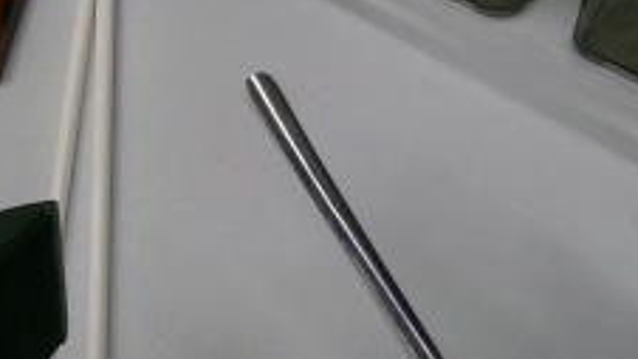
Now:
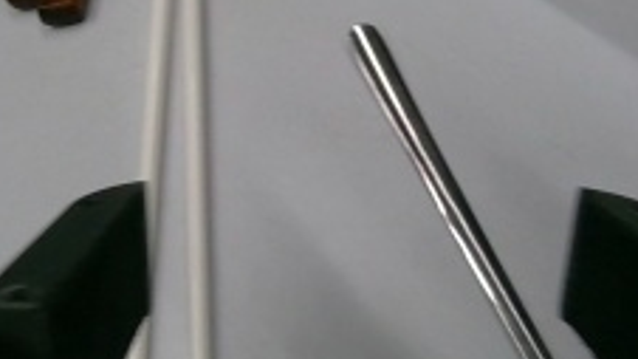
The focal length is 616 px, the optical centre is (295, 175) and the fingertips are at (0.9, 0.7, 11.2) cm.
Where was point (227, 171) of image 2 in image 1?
[131, 203]
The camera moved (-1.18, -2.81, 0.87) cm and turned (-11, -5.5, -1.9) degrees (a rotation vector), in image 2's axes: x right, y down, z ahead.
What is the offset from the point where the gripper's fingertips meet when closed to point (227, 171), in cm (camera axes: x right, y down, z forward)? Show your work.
In image 1: (131, 203)
Lens distortion: small
Corrected for the turn = (131, 203) rotated by (11, 5.5, 1.9) degrees = (193, 80)
Parallax in y = 80 - 171 = -91 px
Pixels from centre = 80 - 175 = -95 px
Depth = (focal length * move down - pixels from centre * move ahead) / parallax = (616 * (-2.81) - (-95) * 0.87) / (-91) = (-1730.96 - (-82.65)) / (-91) = -1648.31 / (-91) = 18.1 cm
Right of the camera = (x - centre x) * depth / focal length = (227 - 295) * 18.1 / 616 = -2.0 cm
Down from the camera = (y - centre y) * depth / focal length = (171 - 175) * 18.1 / 616 = -0.1 cm
Offset = (right, down, depth) - fingertips = (-2.0, -0.1, 18.1) - (0.9, 0.7, 11.2) = (-2.9, -0.8, 6.9) cm
Between the fingers? no
